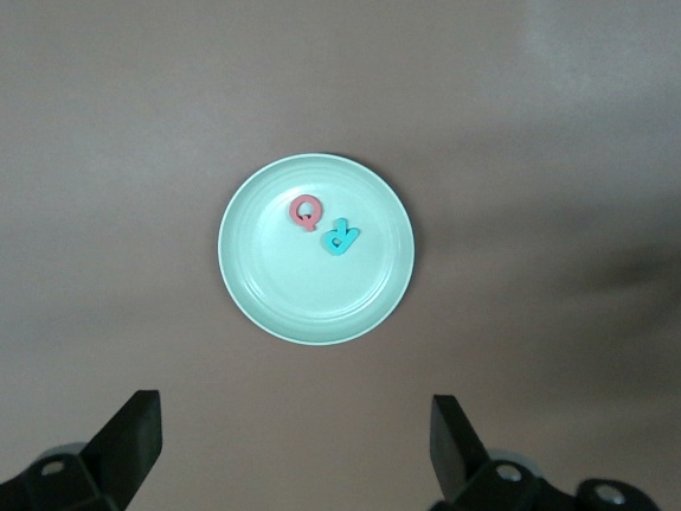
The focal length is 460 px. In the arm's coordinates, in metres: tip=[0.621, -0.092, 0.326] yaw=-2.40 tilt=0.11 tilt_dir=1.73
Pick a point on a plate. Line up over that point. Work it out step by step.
Plate: pixel (315, 247)
Going straight down, the gripper lands at: (334, 249)
Offset right in the image: about -0.020 m
Offset up in the image: about 0.001 m
Image right, in the arm's axes = (cos(yaw), sin(yaw)) = (cos(-2.40), sin(-2.40)) = (-0.737, -0.675)
Image up, in the arm's axes = (-sin(yaw), cos(yaw)) = (0.675, -0.737)
Move = offset right * image right + offset up * image up = -0.020 * (-0.737, -0.675) + 0.001 * (0.675, -0.737) = (0.015, 0.013) m
Target = tip + move = (0.621, -0.092) + (0.015, 0.013) = (0.636, -0.079) m
Length of the move = sqrt(0.015^2 + 0.013^2) = 0.01985 m
Lined up already (within 0.02 m)? 0.01985 < 0.02, so yes
